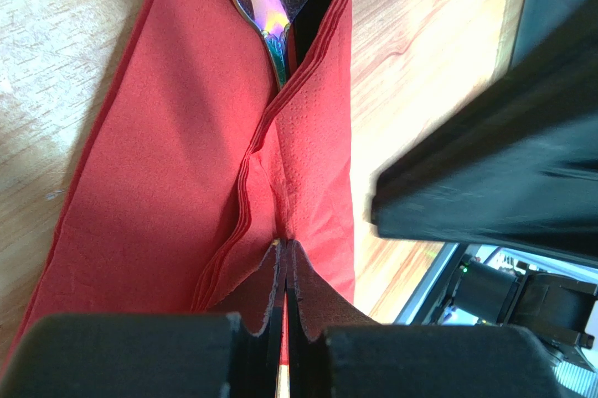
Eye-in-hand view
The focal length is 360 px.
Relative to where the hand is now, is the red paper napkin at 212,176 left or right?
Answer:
Looks like left.
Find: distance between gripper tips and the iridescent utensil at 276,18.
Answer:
8.5cm from the fingertips.
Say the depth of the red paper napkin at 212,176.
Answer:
The depth is 11.2cm.
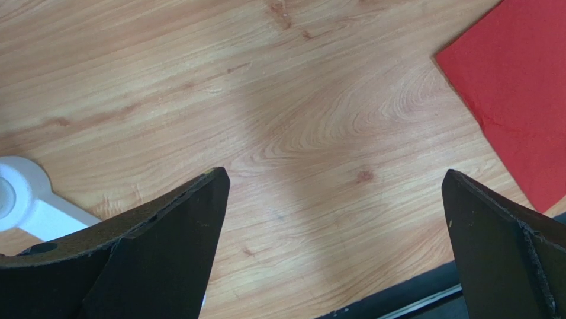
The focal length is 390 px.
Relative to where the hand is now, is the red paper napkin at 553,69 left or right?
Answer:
Looks like right.
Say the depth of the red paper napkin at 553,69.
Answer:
The depth is 38.4cm.
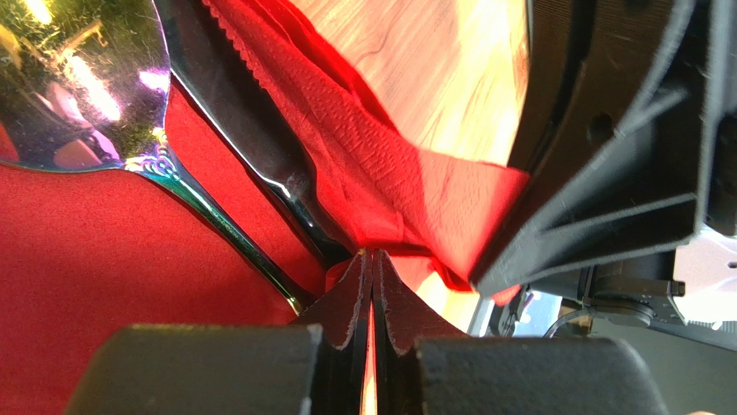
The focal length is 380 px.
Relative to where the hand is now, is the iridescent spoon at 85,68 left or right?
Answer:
Looks like left.
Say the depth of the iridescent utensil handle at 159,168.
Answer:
The depth is 8.6cm.
